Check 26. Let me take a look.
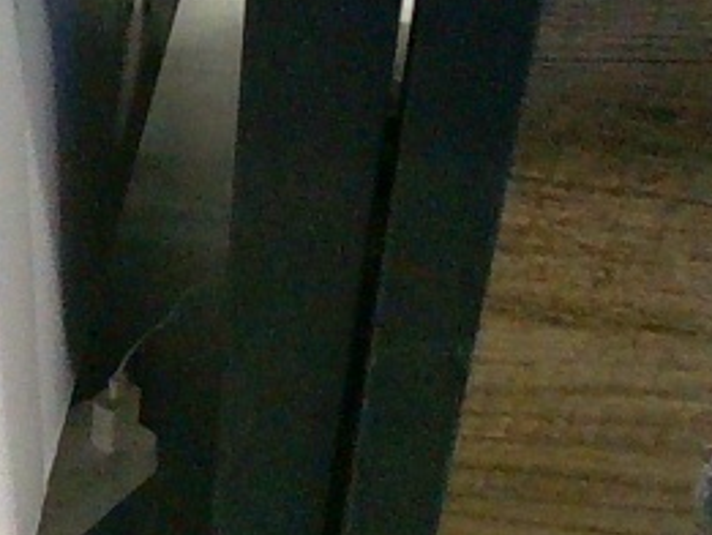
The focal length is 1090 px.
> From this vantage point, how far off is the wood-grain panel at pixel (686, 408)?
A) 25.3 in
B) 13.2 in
B)
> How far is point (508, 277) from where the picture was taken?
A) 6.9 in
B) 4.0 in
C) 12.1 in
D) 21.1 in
C)
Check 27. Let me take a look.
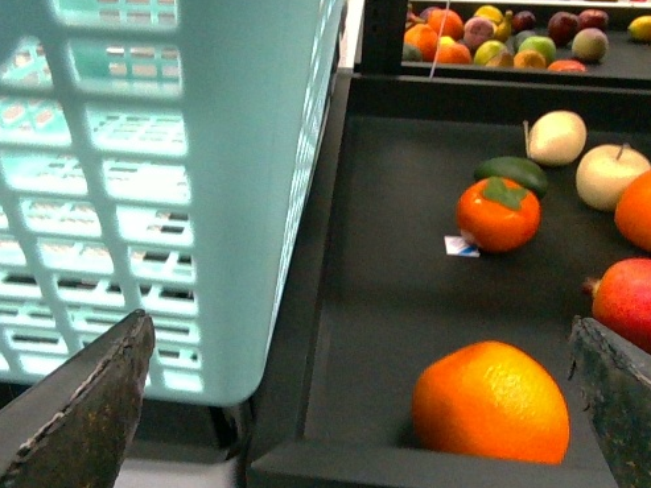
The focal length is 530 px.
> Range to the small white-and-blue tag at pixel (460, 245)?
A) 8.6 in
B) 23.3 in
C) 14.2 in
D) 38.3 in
B)
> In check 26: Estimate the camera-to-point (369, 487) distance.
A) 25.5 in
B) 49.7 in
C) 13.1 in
C)
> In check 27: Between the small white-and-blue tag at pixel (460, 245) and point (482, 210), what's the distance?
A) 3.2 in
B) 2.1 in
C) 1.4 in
B)
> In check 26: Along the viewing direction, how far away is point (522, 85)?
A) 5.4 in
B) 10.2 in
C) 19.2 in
B)
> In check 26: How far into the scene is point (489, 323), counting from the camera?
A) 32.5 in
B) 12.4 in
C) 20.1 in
B)
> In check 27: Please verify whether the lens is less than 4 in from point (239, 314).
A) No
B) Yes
A)
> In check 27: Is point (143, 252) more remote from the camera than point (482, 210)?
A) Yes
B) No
B)
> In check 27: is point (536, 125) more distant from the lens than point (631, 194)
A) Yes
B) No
A)
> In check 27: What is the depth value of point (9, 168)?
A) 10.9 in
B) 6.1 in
B)
